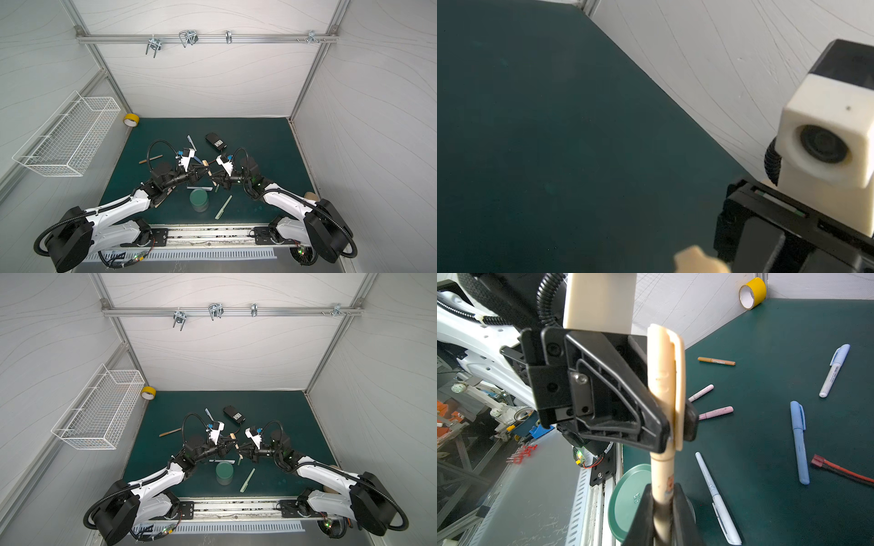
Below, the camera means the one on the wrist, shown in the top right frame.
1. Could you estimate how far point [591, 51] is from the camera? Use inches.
Somewhere near 26.0 inches.
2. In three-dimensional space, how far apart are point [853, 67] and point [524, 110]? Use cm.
The distance is about 42.5 centimeters.
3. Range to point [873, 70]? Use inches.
Looks like 3.9 inches.
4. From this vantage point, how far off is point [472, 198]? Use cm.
Maybe 33.4 centimeters.
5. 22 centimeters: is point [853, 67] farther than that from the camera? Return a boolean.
False
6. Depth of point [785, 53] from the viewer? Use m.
I'd say 0.605 meters.
